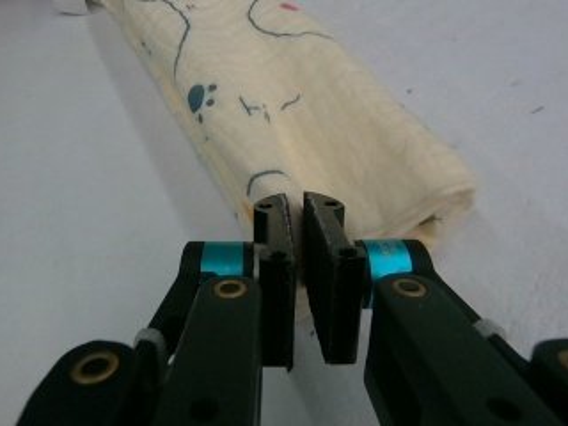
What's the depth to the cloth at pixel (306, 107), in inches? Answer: 5.8 inches
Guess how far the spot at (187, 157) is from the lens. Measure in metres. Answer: 0.159 metres
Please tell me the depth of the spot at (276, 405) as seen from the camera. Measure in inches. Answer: 4.1 inches
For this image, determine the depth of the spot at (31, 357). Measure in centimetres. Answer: 12.4 centimetres
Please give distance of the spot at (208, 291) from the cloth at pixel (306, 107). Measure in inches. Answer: 3.9 inches
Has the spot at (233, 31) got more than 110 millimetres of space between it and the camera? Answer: yes
